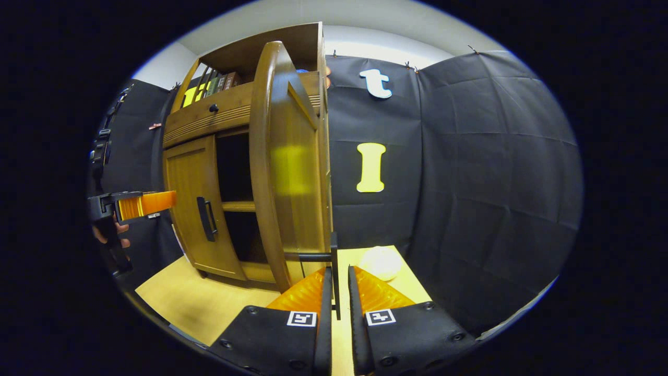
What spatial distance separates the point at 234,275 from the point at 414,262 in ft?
3.64

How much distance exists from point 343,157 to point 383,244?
697 mm

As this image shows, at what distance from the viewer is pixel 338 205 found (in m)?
0.96

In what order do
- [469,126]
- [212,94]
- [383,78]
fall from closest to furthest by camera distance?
1. [212,94]
2. [469,126]
3. [383,78]

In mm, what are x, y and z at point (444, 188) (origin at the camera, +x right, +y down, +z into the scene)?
(610, -24, 784)

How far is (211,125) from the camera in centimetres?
31.8

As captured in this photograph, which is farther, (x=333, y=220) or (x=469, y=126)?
(x=333, y=220)

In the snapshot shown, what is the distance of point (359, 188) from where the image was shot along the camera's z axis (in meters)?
0.95

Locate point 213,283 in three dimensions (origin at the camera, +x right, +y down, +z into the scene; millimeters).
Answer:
(-512, 436, 460)

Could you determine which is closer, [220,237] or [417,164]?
[220,237]

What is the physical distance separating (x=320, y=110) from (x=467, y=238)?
887 mm

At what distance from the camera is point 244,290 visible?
1.531ft

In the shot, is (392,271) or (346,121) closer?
(392,271)

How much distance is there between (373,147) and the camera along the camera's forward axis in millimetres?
908

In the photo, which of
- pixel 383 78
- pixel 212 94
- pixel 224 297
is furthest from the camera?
pixel 383 78

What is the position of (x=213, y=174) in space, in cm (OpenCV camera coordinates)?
(-32.0, -5.3, 35.1)

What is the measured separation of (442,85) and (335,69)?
67.6cm

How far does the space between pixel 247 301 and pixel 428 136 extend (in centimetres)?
130.6

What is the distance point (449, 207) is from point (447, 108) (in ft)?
2.07

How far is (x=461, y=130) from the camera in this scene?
0.62m

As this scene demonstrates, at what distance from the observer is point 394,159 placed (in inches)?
36.80

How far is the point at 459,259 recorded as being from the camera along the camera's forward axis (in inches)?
25.17

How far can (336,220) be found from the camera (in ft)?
3.22
